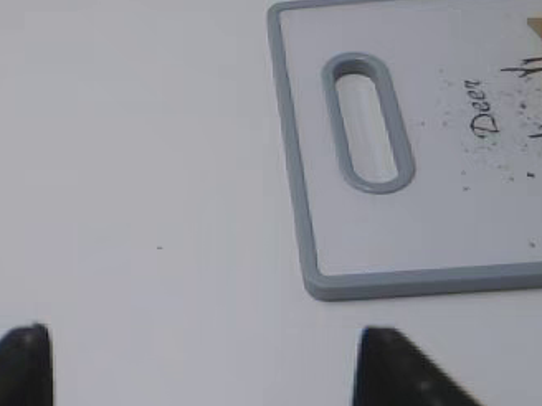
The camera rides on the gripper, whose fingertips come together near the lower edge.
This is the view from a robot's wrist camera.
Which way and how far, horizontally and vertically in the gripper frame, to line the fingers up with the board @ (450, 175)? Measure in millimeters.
Right by 136 mm, down by 82 mm.
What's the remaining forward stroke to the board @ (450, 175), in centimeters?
30.6 cm.
